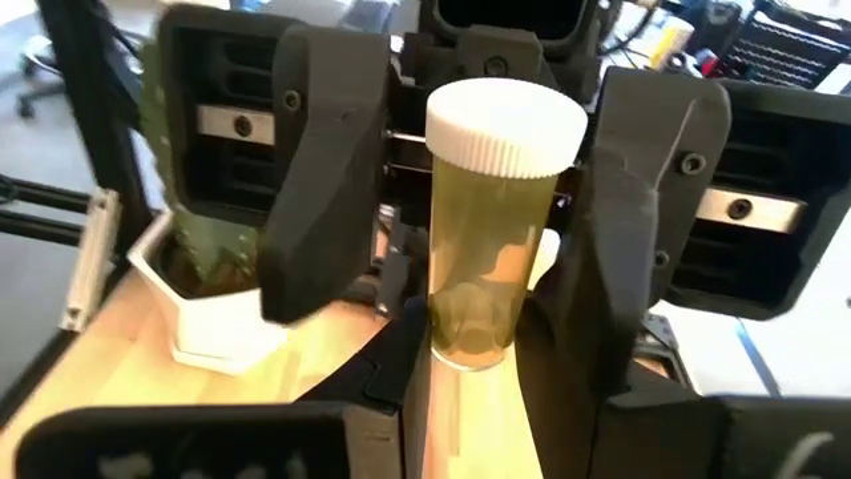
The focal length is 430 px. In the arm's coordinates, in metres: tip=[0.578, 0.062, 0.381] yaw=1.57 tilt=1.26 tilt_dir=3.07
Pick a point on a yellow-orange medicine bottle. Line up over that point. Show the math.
Yellow-orange medicine bottle: at (492, 240)
Spot straight below the gripper: (474, 313)
Offset right in the picture: about -0.007 m (as if seen from straight overhead; perspective puts the point's pixel right of the landing spot)
Offset up in the picture: about -0.010 m (as if seen from straight overhead; perspective puts the point's pixel above the landing spot)
Picture right, in the arm's axes = (cos(yaw), sin(yaw)) = (cos(1.57), sin(1.57)) = (0.001, 1.000)
Picture up, in the arm's axes = (-sin(yaw), cos(yaw)) = (-1.000, 0.001)
Move = offset right * picture right + offset up * picture up = -0.007 * (0.001, 1.000) + (-0.010) * (-1.000, 0.001) = (0.010, -0.007) m
New position = tip + move = (0.578, 0.062) + (0.010, -0.007) = (0.588, 0.055) m
Length of the move = sqrt(0.010^2 + (-0.007)^2) = 0.012 m
Lined up to begin with (within 0.02 m)? 0.012 < 0.02, so yes
